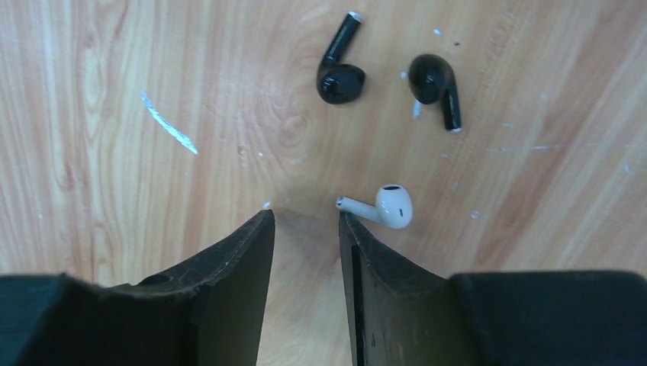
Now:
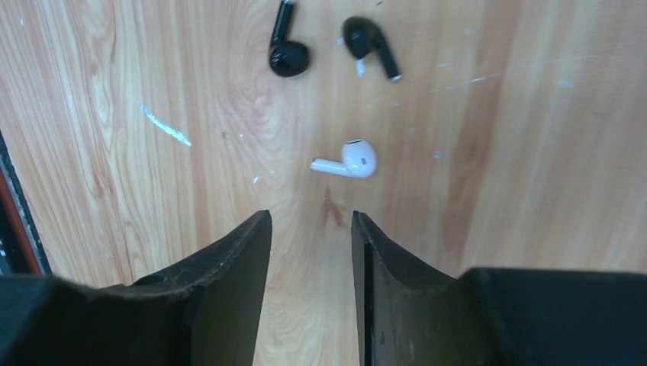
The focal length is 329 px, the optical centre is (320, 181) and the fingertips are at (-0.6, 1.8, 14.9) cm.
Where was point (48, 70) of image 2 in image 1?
[27, 30]
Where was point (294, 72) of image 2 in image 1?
[343, 99]
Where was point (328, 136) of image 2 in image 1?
[361, 175]
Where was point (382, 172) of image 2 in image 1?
[413, 222]
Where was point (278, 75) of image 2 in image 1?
[322, 98]
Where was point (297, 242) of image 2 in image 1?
[299, 277]
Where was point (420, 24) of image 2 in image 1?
[495, 77]
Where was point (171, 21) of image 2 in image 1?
[202, 7]
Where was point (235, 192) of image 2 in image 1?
[239, 213]
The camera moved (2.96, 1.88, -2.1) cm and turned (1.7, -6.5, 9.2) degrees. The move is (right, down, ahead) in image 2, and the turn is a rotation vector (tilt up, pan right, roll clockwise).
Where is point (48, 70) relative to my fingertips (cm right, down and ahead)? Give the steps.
In image 1: (27, 30)
Lens distortion: small
With the camera's turn undone = (27, 30) rotated by (-1.7, 6.5, -9.2) degrees = (74, 95)
Parallax in x = 74 − 48 = 26 px
Pixels from centre = 74 − 320 = -246 px
Depth = (focal length × move right − pixels from centre × move ahead) ÷ parallax = (329 × 2.96 − (-246) × (-2.1)) ÷ 26 = (973.84 − 516.6) ÷ 26 = 457.24 ÷ 26 = 17.6 cm
Right of the camera ≈ -14.8 cm
Down from the camera ≈ -6.0 cm
Offset = (right, down, depth) − fingertips = (-14.8, -6.0, 17.6) − (-0.6, 1.8, 14.9) = (-14.2, -7.8, 2.7) cm
Between the fingers? no
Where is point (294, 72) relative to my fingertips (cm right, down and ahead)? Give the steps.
In image 1: (343, 99)
Lens distortion: small
With the camera's turn undone = (343, 99) rotated by (-1.7, 6.5, -9.2) degrees = (368, 103)
Parallax in x = 368 − 294 = 74 px
Pixels from centre = 368 − 320 = 48 px
Depth = (focal length × move right − pixels from centre × move ahead) ÷ parallax = (329 × 2.96 − 48 × (-2.1)) ÷ 74 = (973.84 − (-100.8)) ÷ 74 = 1074.64 ÷ 74 = 14.5 cm
Right of the camera = (x − centre x) × depth ÷ focal length = (294 − 320) × 14.5 ÷ 329 = -1.1 cm
Down from the camera = (y − centre y) × depth ÷ focal length = (72 − 181) × 14.5 ÷ 329 = -4.8 cm
Offset = (right, down, depth) − fingertips = (-1.1, -4.8, 14.5) − (-0.6, 1.8, 14.9) = (-0.5, -6.6, -0.4) cm
Between the fingers? no
